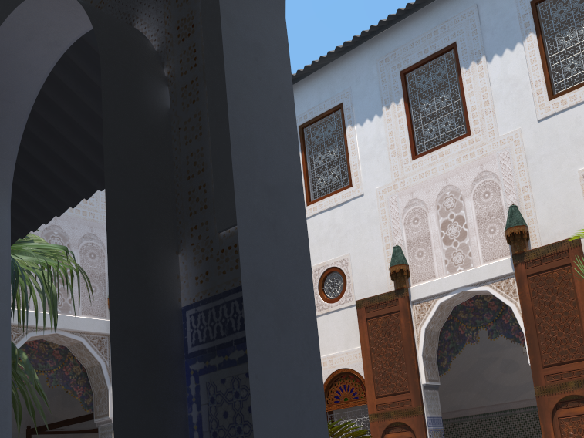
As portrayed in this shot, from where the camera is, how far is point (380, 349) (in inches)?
249

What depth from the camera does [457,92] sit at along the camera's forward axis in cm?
854

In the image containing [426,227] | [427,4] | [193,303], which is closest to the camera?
[193,303]

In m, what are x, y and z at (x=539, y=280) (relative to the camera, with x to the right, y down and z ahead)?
(2.04, 0.49, 5.46)

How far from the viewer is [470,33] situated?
6.57 m

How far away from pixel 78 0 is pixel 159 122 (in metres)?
0.28

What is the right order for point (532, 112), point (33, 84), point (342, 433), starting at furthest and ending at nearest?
point (532, 112)
point (342, 433)
point (33, 84)

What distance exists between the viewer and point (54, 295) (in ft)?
14.8

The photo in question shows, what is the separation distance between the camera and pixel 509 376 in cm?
784

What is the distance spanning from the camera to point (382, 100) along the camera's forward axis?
713cm

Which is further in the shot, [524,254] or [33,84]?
[524,254]

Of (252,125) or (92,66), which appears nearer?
(252,125)

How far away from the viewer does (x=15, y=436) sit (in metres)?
8.21

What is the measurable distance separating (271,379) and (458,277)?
5.38 m

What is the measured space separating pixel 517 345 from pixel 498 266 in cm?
253

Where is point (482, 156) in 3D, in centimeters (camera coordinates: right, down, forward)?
(172, -56, 617)

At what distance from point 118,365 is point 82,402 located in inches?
225

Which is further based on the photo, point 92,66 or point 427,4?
point 427,4

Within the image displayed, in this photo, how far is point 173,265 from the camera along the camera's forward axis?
124 centimetres

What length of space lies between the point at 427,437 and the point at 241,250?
542 cm

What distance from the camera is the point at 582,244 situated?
5.35 meters

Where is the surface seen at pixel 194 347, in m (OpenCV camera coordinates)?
(-0.17, 0.22, 1.17)

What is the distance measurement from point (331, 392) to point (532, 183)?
2831 millimetres
